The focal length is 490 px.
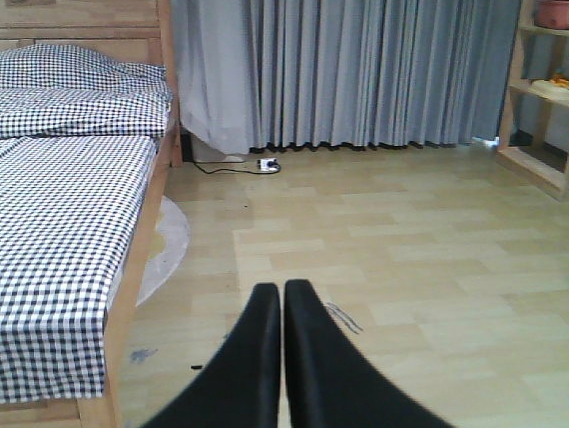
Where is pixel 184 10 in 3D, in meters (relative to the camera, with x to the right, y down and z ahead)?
(-0.555, -1.125, 2.694)

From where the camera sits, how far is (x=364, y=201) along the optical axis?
2.522 metres

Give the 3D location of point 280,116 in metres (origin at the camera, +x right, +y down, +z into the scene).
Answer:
(-0.028, -0.619, 3.117)

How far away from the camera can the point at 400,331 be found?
1.613 m

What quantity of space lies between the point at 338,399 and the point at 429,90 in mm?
3340

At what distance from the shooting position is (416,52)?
3.063 metres

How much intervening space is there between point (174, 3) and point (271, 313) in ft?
9.475

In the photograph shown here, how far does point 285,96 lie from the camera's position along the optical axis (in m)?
3.044

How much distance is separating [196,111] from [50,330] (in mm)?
2087

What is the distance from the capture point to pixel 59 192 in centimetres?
131.1

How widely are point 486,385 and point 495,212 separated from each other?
1225 mm

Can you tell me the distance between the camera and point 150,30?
8.525ft

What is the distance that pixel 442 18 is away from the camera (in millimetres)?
3005

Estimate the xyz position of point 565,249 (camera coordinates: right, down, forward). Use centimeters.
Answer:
(118.3, 14.8, 212.8)

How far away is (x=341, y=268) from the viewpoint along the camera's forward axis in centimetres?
194.1

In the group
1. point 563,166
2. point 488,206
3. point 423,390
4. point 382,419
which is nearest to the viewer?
point 382,419

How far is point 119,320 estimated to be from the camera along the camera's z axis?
3.518 ft

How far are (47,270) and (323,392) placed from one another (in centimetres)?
101.3

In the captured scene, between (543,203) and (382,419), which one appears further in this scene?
(543,203)

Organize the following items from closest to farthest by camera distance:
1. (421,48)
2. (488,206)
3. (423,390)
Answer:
1. (423,390)
2. (488,206)
3. (421,48)

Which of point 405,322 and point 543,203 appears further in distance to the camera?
point 543,203

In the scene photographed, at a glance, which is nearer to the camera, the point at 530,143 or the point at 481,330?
the point at 481,330

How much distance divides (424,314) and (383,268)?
0.956 ft
